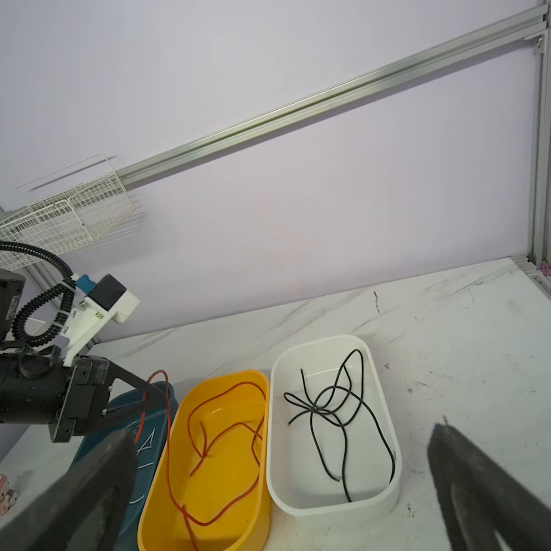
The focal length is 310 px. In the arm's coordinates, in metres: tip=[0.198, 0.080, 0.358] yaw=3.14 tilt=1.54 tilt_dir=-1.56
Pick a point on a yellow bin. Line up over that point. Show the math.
Yellow bin: at (224, 477)
Where the gripper would land: below the image
Error right in the image ≈ -0.207 m
Error up in the image ≈ 0.205 m
Image right, in the arm's axes = (cos(yaw), sin(yaw)) = (cos(3.14), sin(3.14)) = (-1.000, 0.002)
Image up, in the arm's axes = (-sin(yaw), cos(yaw)) = (-0.002, -1.000)
Move = error right * image right + error up * image up = -0.207 * (-1.000, 0.002) + 0.205 * (-0.002, -1.000) = (0.207, -0.205) m
New position = tip + move = (0.198, 0.080) + (0.207, -0.205) = (0.405, -0.125) m
Length of the move = sqrt(0.207^2 + (-0.205)^2) = 0.291 m
Lined up already (within 0.02 m)? 0.291 >= 0.02, so no
